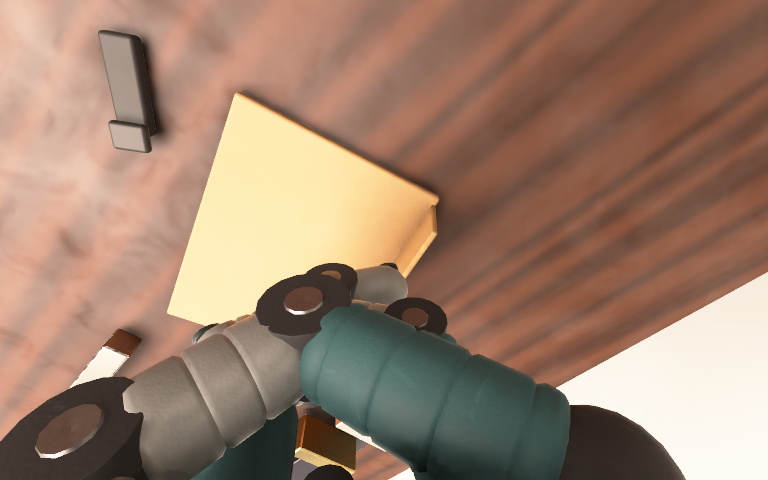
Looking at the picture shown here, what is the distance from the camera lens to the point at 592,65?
16.8 cm

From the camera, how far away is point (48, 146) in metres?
0.177

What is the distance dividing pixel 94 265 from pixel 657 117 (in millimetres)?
344

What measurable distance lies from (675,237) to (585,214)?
69 millimetres

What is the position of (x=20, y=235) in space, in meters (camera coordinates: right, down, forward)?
(-0.218, -0.003, 0.202)

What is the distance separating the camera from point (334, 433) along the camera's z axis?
30.0cm

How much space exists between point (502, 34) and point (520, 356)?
0.232 meters

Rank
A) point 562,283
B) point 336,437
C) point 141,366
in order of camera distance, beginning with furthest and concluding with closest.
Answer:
point 336,437
point 141,366
point 562,283

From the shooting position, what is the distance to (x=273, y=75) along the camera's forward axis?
0.164 meters

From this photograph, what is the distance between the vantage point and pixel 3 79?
0.160 m

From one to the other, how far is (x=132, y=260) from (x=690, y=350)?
899mm

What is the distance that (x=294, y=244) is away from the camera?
0.206 meters

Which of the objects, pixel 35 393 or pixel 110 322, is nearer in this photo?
pixel 110 322

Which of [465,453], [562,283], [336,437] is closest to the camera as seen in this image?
[465,453]

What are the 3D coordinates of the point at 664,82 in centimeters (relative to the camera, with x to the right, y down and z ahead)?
(14.4, -8.1, 17.3)

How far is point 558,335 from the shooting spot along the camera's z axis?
0.265 meters

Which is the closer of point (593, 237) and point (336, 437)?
point (593, 237)

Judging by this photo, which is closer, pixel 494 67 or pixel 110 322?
pixel 494 67

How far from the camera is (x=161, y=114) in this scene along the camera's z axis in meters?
0.171

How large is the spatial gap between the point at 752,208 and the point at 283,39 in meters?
0.295

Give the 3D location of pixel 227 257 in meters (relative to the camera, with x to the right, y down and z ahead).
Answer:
(-0.097, 0.011, 0.209)

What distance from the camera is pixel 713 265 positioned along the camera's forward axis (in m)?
0.236

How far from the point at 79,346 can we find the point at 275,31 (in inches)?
10.46
